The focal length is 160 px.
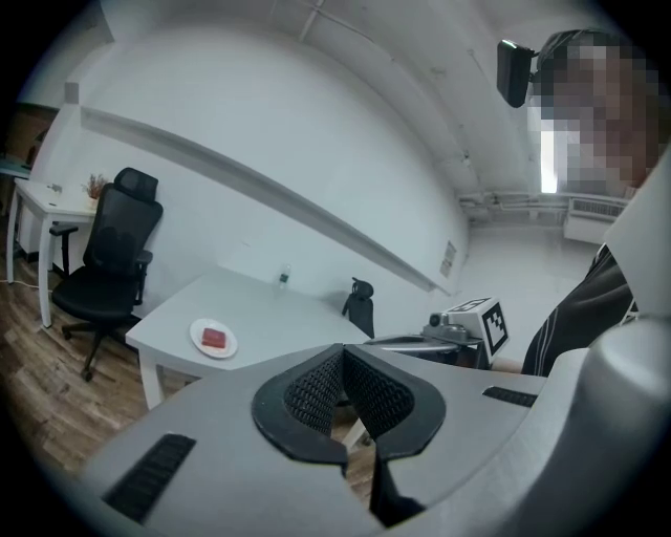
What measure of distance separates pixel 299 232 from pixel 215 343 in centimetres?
104.5

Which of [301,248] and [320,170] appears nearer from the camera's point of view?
[320,170]

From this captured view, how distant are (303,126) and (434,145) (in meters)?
1.611

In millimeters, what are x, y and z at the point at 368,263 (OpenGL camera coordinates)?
(300, 33, -1624)

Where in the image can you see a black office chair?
[110,252]

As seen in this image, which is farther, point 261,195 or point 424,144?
point 424,144

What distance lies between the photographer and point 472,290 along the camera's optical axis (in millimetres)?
2227

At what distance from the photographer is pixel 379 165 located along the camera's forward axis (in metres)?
1.318

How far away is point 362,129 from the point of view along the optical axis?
117.3cm

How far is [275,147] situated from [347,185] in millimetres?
620

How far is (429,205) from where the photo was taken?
1755mm

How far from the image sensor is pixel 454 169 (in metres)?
1.675

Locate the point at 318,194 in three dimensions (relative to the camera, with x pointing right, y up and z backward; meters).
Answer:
(-0.160, 0.542, -1.117)

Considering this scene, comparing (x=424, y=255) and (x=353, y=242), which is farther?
(x=424, y=255)

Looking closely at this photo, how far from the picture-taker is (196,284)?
56.7cm

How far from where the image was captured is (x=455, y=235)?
2208 millimetres

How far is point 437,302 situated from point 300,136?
2.831m

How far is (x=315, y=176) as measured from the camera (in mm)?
1080

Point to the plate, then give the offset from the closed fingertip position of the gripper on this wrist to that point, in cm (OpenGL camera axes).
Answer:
(199, 329), offset (-38.8, -11.8, -22.2)
